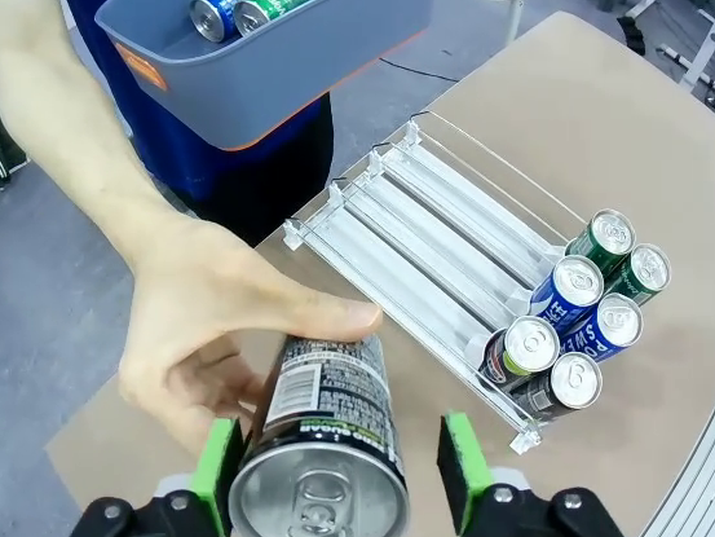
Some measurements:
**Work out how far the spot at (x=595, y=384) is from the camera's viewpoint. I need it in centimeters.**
37.2

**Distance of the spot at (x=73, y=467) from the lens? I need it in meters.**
0.458

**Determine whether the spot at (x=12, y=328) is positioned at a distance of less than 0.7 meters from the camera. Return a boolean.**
false

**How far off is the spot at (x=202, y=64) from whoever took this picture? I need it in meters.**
0.284

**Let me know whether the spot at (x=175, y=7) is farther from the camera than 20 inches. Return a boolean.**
false

